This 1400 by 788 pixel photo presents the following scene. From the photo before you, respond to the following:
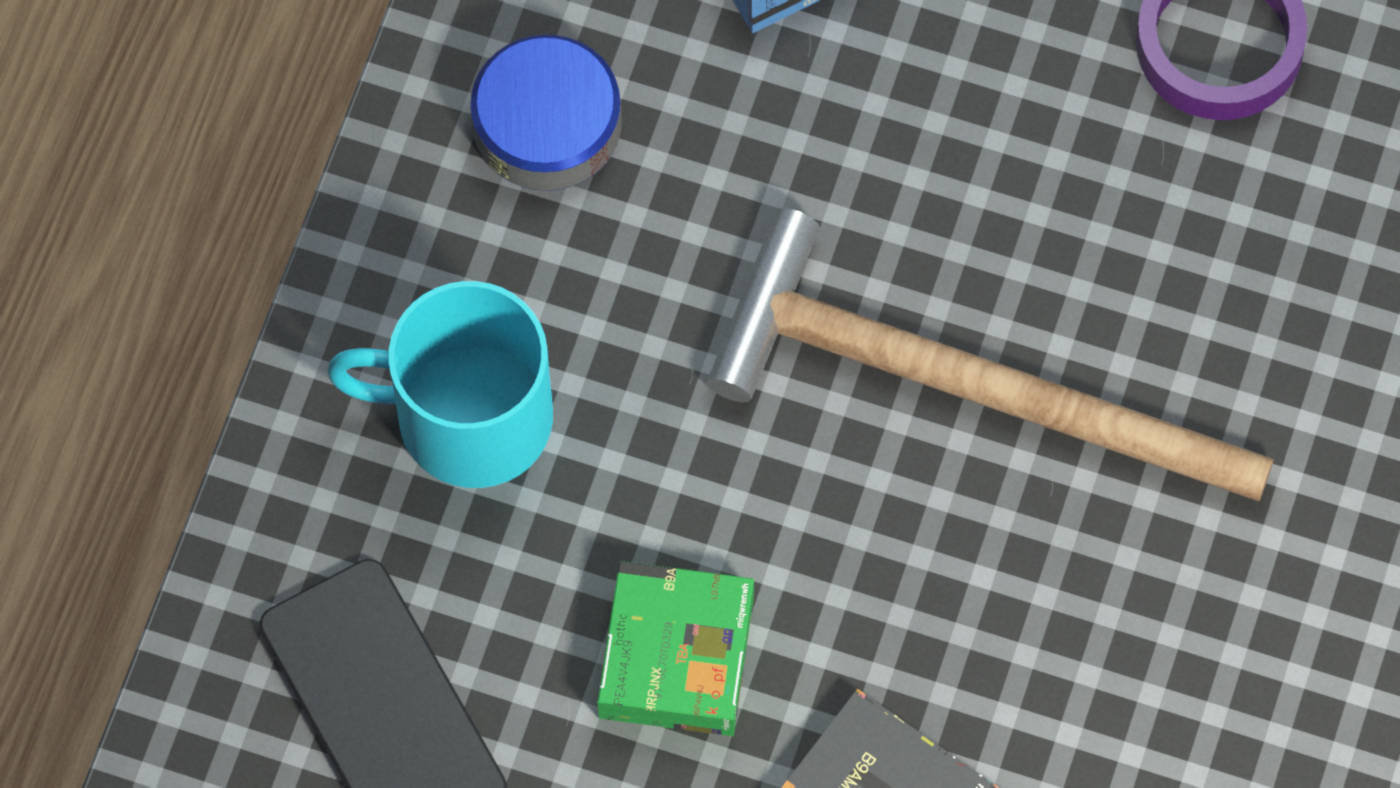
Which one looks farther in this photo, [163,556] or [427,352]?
[163,556]

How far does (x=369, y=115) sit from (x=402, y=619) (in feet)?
1.011

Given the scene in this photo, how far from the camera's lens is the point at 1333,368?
3210 millimetres

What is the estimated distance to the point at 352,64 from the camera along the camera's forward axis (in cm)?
412.1

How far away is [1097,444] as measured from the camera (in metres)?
3.184

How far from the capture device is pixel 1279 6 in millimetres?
3276

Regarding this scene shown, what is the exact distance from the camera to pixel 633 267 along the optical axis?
3236 millimetres

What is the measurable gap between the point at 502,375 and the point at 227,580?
193mm

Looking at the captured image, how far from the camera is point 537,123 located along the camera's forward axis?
127.19 inches

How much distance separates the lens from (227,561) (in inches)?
125.02

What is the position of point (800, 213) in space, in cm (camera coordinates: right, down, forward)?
(5.6, -10.1, 321.8)

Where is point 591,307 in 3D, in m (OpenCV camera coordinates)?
(-0.061, -0.049, 3.228)

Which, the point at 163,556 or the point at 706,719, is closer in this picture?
the point at 706,719

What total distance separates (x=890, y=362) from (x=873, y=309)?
46 mm

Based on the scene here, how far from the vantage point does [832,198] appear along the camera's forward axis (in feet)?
10.663

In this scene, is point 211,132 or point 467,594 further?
point 211,132

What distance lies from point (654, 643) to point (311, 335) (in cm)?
27.6
